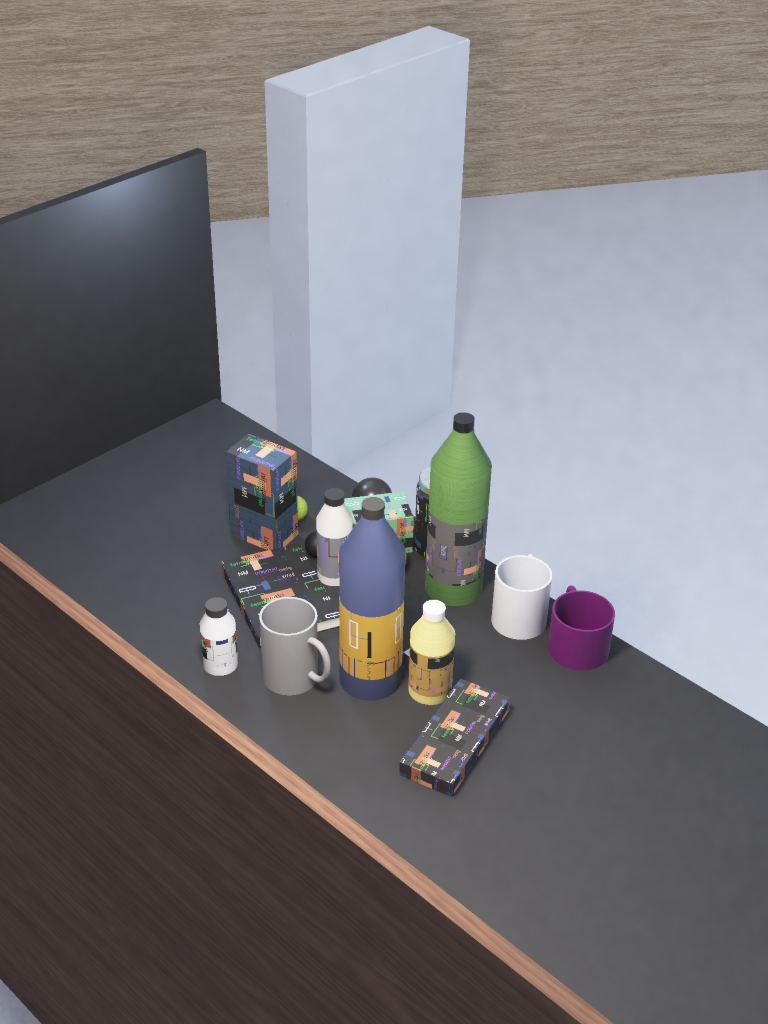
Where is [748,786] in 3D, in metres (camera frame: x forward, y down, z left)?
(1.837, 0.361, -0.479)

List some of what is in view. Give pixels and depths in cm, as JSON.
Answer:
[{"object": "bottle", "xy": [218, 638], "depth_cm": 194.2}, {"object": "book", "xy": [276, 581], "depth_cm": 212.0}]

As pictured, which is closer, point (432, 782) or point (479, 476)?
point (432, 782)

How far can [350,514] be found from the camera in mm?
2100

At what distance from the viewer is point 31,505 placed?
2.29 metres

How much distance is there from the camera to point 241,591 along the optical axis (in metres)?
2.10

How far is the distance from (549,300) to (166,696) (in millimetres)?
3398

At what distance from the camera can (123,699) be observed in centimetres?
162.3

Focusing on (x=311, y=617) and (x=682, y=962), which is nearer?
(x=682, y=962)

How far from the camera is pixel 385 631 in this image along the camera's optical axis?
1.88 metres

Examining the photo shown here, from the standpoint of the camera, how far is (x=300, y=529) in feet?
7.40

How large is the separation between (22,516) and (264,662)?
0.57 meters

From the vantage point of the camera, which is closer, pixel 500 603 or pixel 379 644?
pixel 379 644

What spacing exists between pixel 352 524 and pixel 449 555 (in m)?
0.16

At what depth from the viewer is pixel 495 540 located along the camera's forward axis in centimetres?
366.7

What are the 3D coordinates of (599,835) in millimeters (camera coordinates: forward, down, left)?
(1768, 409, -273)

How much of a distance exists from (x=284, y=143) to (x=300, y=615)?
66.44 inches

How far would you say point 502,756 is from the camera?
6.142 feet
